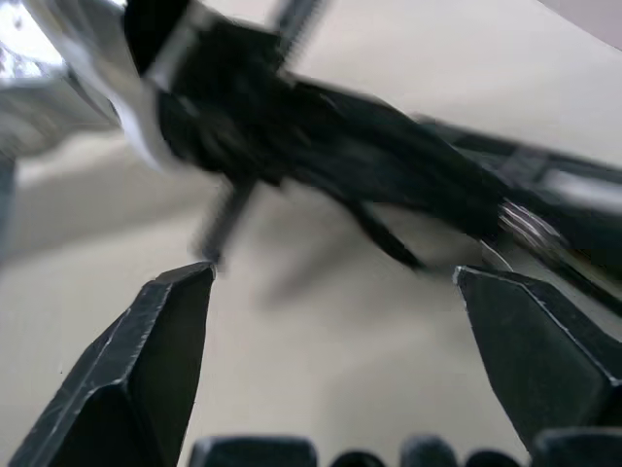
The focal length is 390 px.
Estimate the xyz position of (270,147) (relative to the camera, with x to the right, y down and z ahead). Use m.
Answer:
(-0.013, -0.031, 0.138)

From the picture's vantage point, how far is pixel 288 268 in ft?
0.580

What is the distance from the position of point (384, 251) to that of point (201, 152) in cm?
8.9

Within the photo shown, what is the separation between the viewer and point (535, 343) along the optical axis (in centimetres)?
7.2

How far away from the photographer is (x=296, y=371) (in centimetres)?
14.9

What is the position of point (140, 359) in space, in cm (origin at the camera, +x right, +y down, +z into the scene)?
(-2.6, 2.0, 6.0)

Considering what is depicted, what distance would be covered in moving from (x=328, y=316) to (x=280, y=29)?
0.112 meters

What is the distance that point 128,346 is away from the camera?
0.061 metres

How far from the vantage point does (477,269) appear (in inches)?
3.82

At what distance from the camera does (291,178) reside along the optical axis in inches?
5.89

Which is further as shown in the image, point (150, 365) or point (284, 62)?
point (284, 62)

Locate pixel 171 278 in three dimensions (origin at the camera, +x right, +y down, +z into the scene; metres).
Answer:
(-0.029, 0.010, 0.081)

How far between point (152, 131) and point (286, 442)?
0.378ft

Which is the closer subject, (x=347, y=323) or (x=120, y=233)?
(x=347, y=323)

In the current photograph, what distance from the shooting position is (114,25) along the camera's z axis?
10.9 centimetres

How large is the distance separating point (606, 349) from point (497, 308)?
2.5cm

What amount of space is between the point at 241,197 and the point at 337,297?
60 mm

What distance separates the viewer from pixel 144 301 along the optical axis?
0.232 feet

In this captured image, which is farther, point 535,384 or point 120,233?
point 120,233

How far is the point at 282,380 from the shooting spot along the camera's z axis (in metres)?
0.146

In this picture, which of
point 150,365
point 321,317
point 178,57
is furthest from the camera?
point 321,317

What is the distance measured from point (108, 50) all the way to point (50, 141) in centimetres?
9.8

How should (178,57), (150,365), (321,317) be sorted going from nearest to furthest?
(150,365) < (178,57) < (321,317)
